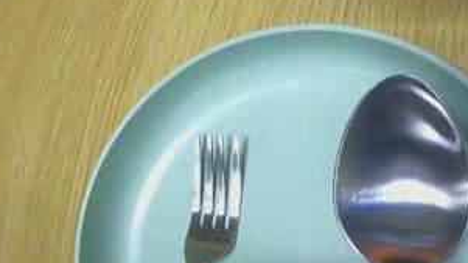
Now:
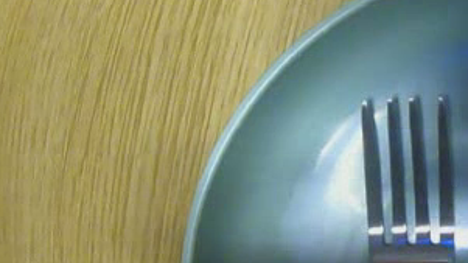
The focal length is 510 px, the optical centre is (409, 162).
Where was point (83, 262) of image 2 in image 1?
[41, 248]
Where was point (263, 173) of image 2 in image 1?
[129, 176]
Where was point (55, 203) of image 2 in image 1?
[28, 209]
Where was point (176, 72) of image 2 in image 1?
[102, 124]
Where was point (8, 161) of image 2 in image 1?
[2, 183]
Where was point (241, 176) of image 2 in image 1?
[117, 177]
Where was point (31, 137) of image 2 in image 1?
[18, 167]
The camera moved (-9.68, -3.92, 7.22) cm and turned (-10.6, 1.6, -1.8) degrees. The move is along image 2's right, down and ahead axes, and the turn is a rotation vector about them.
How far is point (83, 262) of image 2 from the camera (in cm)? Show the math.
Same point in image 1: (41, 248)
Lens distortion: too large to triangulate
Estimated depth ≈ 17.1 cm
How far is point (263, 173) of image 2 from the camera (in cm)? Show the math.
Same point in image 1: (129, 176)
Lens distortion: too large to triangulate
Estimated depth ≈ 13.6 cm
